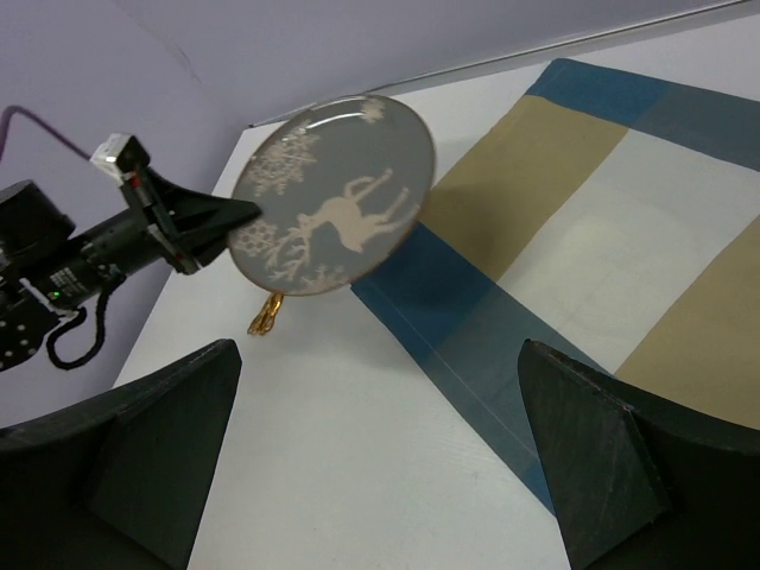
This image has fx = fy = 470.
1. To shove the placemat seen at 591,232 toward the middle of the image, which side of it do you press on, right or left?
right
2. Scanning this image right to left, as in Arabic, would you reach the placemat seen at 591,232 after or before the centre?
before
